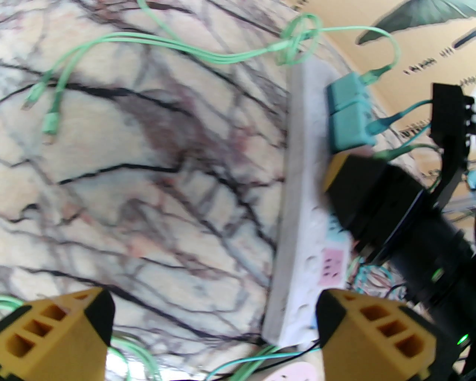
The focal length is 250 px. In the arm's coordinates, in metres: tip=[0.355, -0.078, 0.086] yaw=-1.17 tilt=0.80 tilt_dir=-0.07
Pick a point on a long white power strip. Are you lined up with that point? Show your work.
Long white power strip: at (313, 257)
Where the gripper would land if lowered vertically: (155, 272)
Error right in the picture ≈ 0.120 m
Error up in the picture ≈ 0.006 m
Picture right, in the arm's axes = (cos(yaw), sin(yaw)) = (cos(-1.17), sin(-1.17)) = (0.390, -0.921)
Picture up, in the arm's axes = (-sin(yaw), cos(yaw)) = (0.921, 0.390)
Move = error right * picture right + error up * picture up = 0.120 * (0.390, -0.921) + 0.006 * (0.921, 0.390) = (0.052, -0.108) m
New position = tip + move = (0.355, -0.078) + (0.052, -0.108) = (0.407, -0.186) m
Length of the move = sqrt(0.052^2 + (-0.108)^2) = 0.120 m
Lined up (within 0.02 m)? 0.120 >= 0.02, so no
